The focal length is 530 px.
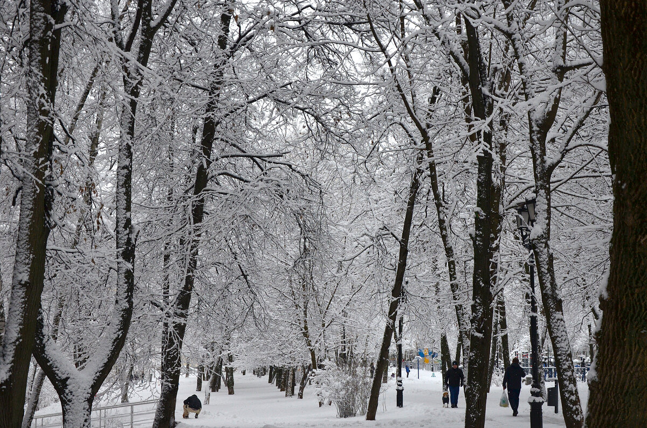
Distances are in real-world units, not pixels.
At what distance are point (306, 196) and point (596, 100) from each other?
537cm

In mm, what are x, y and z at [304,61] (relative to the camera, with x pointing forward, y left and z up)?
(11297, 393, 3234)

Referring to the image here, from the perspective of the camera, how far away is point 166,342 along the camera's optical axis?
11586 millimetres

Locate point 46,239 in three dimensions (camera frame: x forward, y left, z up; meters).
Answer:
(5.74, 2.98, -0.28)

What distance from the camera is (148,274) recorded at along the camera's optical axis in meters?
11.4

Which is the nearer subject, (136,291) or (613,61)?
(613,61)

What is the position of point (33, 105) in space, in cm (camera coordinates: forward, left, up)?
(566, 307, 115)

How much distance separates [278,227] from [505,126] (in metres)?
5.50

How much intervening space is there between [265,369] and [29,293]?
175 ft

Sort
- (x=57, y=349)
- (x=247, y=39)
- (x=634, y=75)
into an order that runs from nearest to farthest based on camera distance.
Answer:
(x=634, y=75)
(x=57, y=349)
(x=247, y=39)

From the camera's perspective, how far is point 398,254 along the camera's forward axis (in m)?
22.8

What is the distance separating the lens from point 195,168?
1191cm

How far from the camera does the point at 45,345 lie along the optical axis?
259 inches

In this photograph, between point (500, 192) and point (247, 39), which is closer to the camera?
point (500, 192)

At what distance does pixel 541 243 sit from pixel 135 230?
5806 millimetres

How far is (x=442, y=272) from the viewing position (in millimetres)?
18906

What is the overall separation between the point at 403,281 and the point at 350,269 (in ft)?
21.7

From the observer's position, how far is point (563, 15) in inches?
248

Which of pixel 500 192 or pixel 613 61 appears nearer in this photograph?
pixel 613 61

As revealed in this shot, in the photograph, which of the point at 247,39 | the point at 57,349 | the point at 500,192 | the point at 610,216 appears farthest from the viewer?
the point at 610,216

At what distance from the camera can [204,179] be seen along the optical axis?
11219mm

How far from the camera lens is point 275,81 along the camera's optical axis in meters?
11.1

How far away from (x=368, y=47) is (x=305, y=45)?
1.90 m
